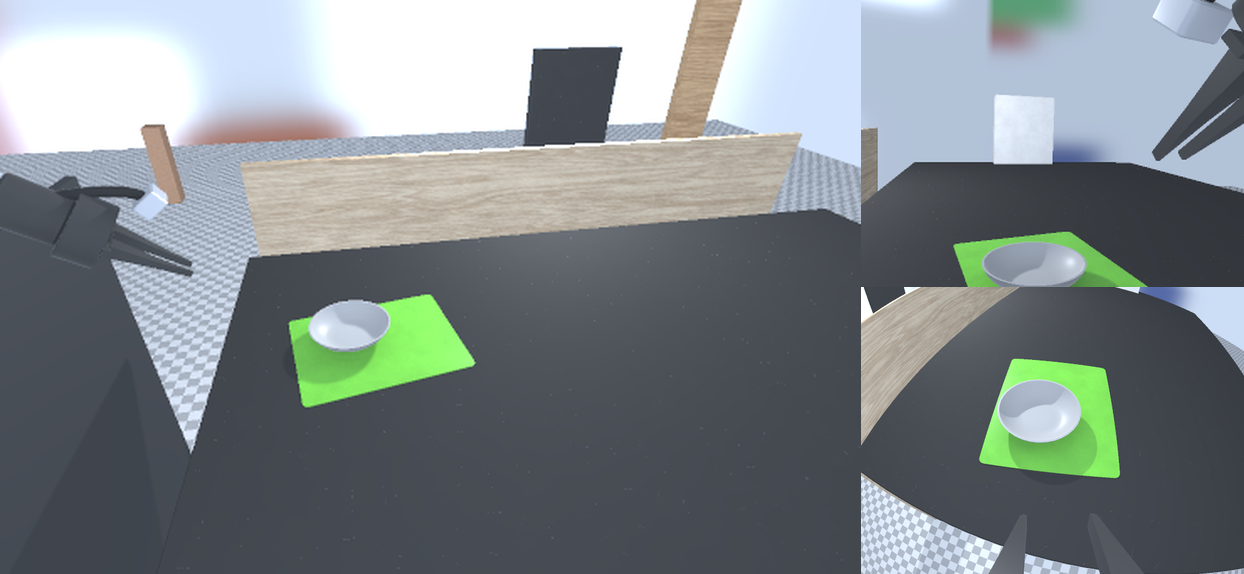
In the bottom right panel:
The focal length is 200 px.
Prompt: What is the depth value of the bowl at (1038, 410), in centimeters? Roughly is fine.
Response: ~36 cm

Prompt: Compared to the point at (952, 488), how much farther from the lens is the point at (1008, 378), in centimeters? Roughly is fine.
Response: ~15 cm

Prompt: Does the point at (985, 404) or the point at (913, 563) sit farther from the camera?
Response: the point at (913, 563)

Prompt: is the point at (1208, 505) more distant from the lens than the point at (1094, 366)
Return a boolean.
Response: false

